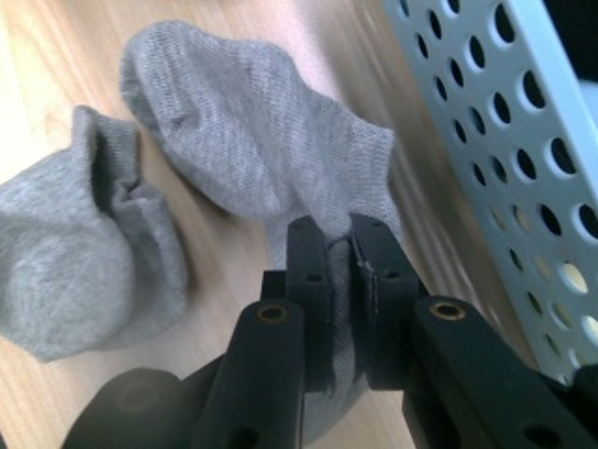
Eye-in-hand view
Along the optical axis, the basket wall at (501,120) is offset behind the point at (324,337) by 25 millimeters.
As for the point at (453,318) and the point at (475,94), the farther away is the point at (475,94).
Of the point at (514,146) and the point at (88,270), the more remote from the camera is the point at (88,270).
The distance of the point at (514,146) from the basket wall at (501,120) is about 8 millimeters.
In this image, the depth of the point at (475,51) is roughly 104 millimeters.
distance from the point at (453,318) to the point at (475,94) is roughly 67 millimeters
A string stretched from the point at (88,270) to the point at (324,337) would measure 91 millimeters.
